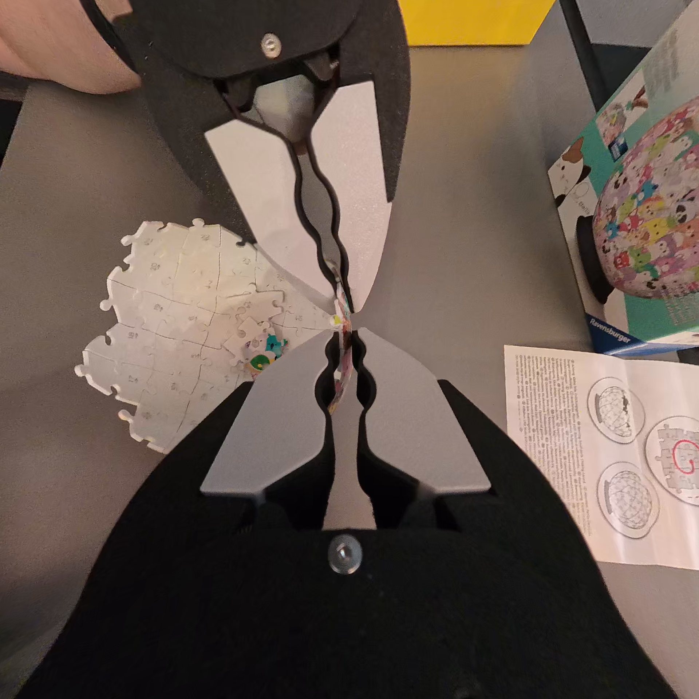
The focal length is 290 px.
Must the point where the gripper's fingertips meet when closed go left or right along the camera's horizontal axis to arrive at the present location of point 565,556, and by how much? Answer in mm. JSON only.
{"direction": "right", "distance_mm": 40}

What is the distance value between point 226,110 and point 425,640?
0.149m

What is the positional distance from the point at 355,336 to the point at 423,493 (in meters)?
0.070

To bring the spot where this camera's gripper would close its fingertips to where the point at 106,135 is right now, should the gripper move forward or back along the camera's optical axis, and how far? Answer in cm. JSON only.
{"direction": "forward", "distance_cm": 12.2}

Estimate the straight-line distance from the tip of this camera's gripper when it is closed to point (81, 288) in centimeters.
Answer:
22.7

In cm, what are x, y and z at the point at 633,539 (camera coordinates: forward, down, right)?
(20.9, 13.5, 20.2)

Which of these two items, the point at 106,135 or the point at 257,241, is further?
the point at 106,135

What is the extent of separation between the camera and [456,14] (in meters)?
0.302

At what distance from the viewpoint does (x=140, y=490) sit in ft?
0.211

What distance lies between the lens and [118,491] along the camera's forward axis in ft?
0.634

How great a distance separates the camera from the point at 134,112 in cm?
27.6

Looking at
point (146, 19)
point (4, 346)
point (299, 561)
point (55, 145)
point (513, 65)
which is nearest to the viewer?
point (299, 561)

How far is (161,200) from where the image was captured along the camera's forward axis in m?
0.254

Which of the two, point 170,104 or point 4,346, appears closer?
point 170,104

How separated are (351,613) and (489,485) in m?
0.039

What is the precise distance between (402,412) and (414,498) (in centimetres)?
2.4

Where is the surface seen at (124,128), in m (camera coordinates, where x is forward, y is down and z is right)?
(0.271, -0.204, -0.208)

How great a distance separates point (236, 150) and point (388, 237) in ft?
0.568

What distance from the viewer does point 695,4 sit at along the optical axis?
0.176 meters

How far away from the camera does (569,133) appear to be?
0.312 meters

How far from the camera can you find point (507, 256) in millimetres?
266

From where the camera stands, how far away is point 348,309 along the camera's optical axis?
0.153 meters

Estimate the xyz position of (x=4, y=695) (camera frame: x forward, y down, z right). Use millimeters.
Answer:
(162, 191, -190)

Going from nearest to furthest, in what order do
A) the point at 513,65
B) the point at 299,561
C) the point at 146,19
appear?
the point at 299,561
the point at 146,19
the point at 513,65

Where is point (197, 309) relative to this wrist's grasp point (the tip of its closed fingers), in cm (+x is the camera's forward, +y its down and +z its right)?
(3.7, -1.8, -9.3)

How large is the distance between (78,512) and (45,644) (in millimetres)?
69

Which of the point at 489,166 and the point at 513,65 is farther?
the point at 513,65
